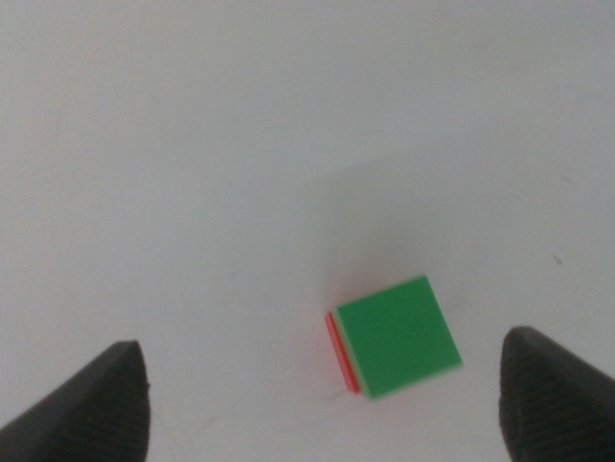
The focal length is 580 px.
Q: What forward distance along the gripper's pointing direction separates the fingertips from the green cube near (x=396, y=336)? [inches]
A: The green cube near (x=396, y=336): 5.4 inches.
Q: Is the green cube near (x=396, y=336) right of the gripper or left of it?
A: Right.
